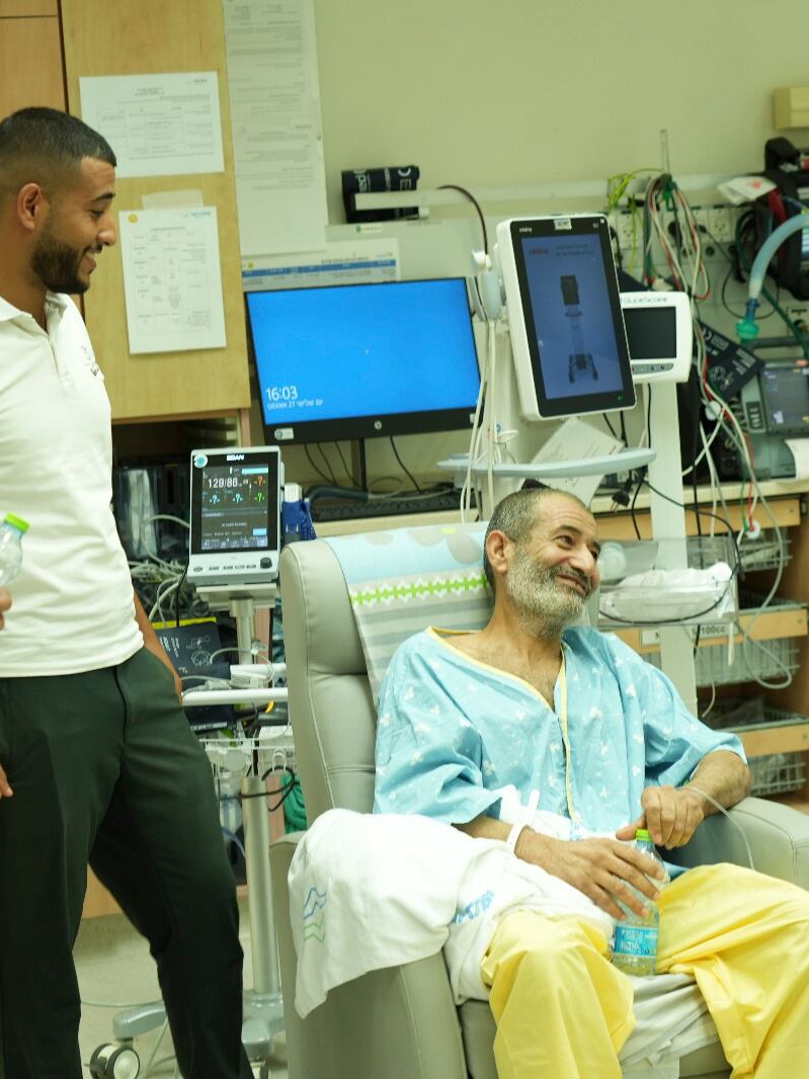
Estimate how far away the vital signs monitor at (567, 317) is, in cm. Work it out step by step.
Opposite edges: (549, 217), (580, 415)
Real size ≈ 37.6 cm
Apparent size = √((580 − 549)² + (415 − 217)²) = 200 px
Focal length ≈ 1650 px
Depth = focal length × real size / apparent size = 1650 × 37.6 / 200 = 310.2 cm
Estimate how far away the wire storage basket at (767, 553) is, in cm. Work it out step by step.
Opposite edges: (737, 550), (790, 550)
Real size ≈ 14.0 cm
Apparent size = 790 − 737 = 53 px
Depth = focal length × real size / apparent size = 1650 × 14.0 / 53 = 435.8 cm
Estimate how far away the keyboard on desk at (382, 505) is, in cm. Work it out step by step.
Opposite edges: (308, 504), (460, 501)
Real size ≈ 36.9 cm
Apparent size = √((460 − 308)² + (504 − 501)²) = 152 px
Depth = focal length × real size / apparent size = 1650 × 36.9 / 152 = 400.6 cm
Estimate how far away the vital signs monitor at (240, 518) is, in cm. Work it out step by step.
Opposite edges: (236, 447), (233, 586)
Real size ≈ 25.7 cm
Apparent size = √((236 − 233)² + (586 − 447)²) = 139 px
Depth = focal length × real size / apparent size = 1650 × 25.7 / 139 = 305.1 cm
